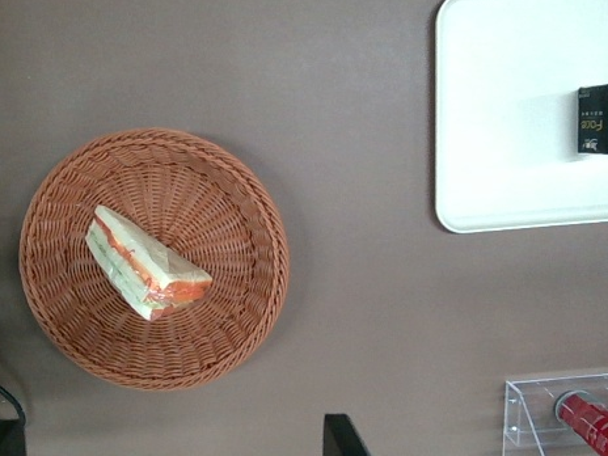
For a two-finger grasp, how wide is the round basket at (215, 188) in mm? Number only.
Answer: 293
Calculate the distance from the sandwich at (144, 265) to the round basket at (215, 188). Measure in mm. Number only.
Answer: 133
